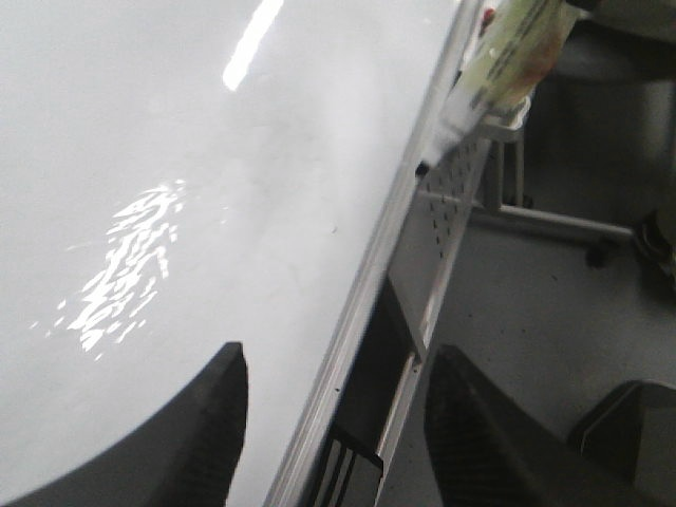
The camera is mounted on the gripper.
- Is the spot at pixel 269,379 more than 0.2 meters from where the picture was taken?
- yes
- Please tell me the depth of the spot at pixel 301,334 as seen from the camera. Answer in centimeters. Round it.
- approx. 31 centimeters
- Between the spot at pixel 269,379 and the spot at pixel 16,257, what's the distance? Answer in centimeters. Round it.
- approx. 14 centimeters
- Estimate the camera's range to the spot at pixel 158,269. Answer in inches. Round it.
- approx. 11 inches
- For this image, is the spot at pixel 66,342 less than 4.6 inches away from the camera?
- no
